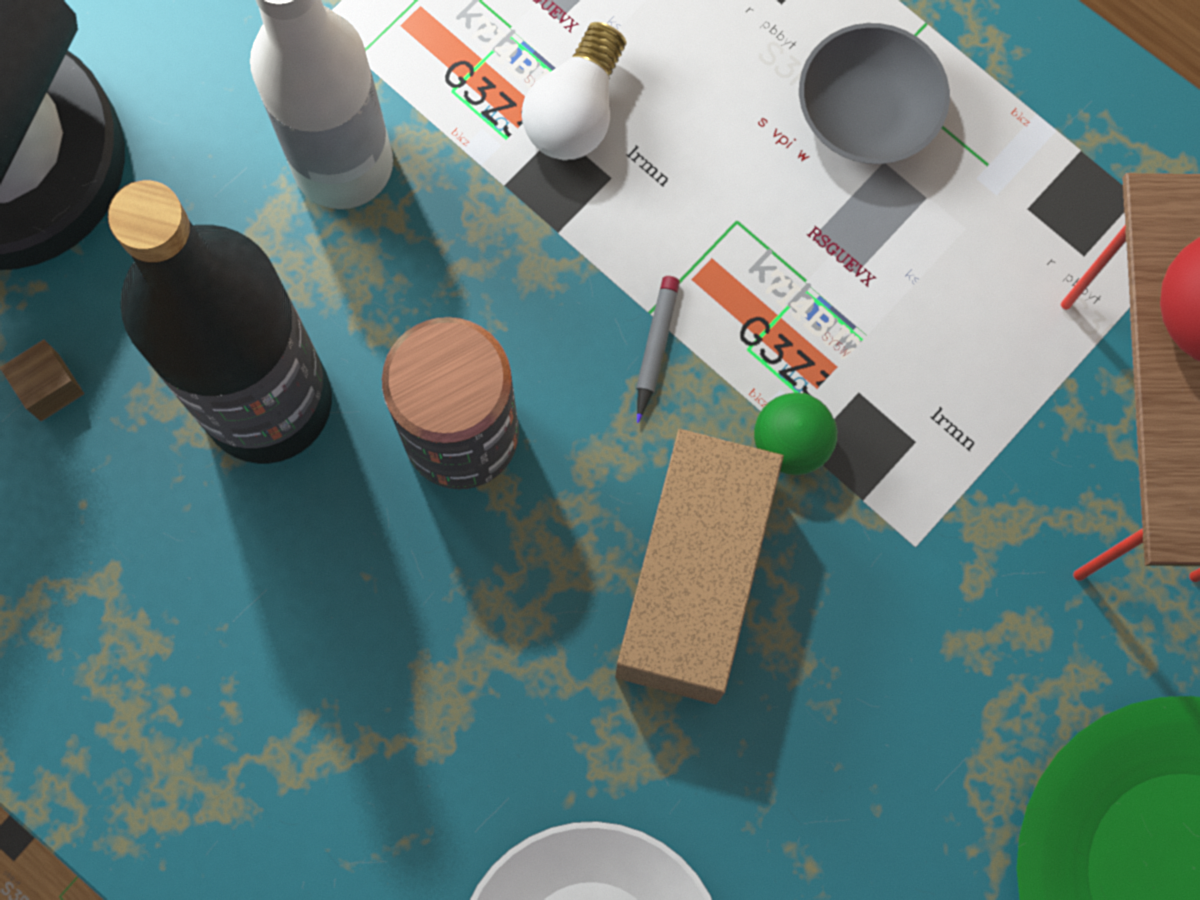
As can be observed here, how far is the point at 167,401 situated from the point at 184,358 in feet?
0.680

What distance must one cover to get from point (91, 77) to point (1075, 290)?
1.893ft

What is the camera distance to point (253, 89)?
110.4 centimetres

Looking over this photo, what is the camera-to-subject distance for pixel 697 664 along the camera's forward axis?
3.152 feet

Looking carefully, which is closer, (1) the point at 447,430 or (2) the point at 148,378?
(1) the point at 447,430

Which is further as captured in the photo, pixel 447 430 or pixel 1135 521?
pixel 1135 521

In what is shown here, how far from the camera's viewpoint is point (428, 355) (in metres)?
0.941

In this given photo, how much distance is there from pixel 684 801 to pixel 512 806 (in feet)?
0.308

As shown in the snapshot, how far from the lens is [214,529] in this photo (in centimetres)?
104.3

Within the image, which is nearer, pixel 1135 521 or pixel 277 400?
pixel 277 400

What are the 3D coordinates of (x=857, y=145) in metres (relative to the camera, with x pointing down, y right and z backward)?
(-0.180, 0.152, -1.093)

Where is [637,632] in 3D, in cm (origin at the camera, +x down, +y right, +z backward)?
(9.5, 2.0, -96.4)

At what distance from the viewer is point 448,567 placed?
1.039 metres

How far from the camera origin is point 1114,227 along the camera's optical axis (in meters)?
1.089

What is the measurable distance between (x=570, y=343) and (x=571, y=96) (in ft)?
0.461

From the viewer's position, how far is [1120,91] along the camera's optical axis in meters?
1.109

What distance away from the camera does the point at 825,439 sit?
1017mm
